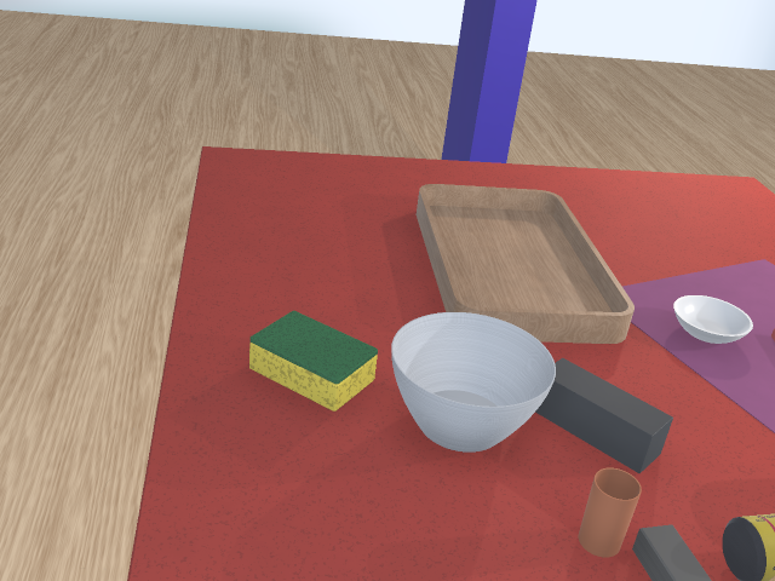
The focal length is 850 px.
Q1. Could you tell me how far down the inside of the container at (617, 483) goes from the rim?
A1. 6.2 cm

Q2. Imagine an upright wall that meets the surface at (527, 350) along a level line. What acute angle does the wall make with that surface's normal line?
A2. 76°

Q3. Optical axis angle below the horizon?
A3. 30°

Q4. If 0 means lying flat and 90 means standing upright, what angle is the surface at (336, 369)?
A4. 0°

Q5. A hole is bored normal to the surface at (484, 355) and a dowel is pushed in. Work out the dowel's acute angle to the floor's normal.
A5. 66°

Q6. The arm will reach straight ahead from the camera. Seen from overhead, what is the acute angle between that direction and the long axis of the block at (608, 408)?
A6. 51°

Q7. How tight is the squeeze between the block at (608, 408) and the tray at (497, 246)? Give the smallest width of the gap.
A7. 9.8 cm

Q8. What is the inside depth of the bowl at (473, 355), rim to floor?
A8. 7.4 cm

